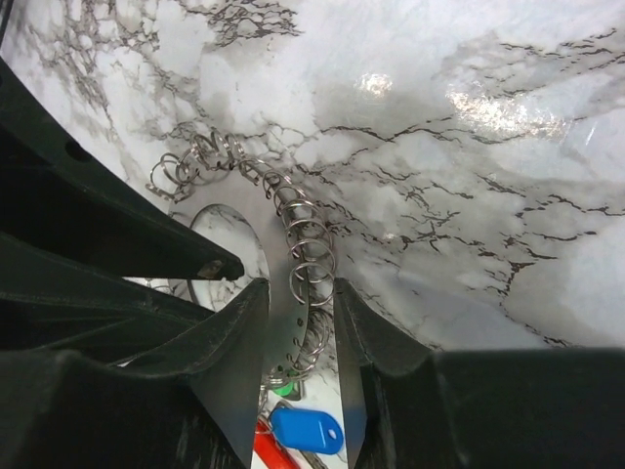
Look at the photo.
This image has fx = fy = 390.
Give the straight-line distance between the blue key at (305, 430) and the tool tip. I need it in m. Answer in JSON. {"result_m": 0.101}
